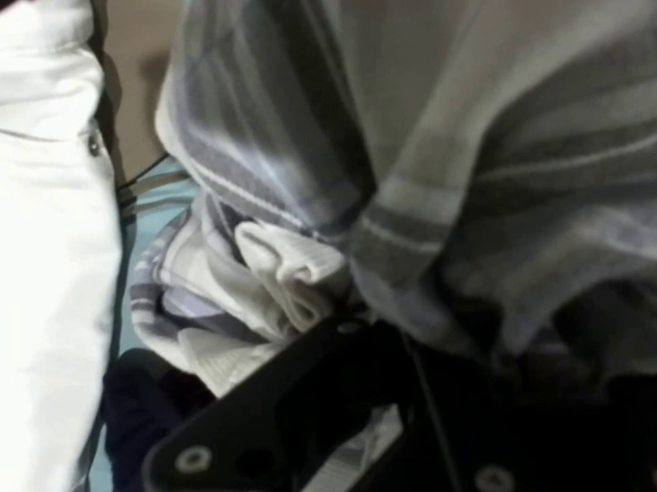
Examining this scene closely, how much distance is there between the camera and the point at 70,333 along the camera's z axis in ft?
0.886

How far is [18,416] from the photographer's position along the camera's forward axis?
277 mm

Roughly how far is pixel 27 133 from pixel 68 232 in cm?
4.8

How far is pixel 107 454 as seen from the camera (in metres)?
0.279

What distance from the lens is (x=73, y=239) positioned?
25.7 centimetres

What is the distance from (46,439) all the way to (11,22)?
0.659 ft

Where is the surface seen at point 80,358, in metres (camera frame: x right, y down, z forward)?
(-0.126, 0.058, 0.271)

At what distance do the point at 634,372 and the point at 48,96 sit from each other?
0.249 m

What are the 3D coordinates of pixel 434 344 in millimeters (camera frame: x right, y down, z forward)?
(21, 19, 97)

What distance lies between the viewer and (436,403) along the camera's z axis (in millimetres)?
87

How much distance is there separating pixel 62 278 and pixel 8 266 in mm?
28

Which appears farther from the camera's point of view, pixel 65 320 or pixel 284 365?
pixel 65 320

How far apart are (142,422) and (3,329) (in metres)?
0.090

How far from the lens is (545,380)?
8.9 centimetres

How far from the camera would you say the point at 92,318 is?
10.53 inches

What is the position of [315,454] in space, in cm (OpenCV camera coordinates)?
(-0.2, 4.3, 10.4)

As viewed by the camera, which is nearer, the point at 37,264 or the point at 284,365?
the point at 284,365

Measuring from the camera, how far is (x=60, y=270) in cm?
26.3

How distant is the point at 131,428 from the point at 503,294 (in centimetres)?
23.0

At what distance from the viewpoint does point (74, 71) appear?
236mm

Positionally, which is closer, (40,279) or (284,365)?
(284,365)
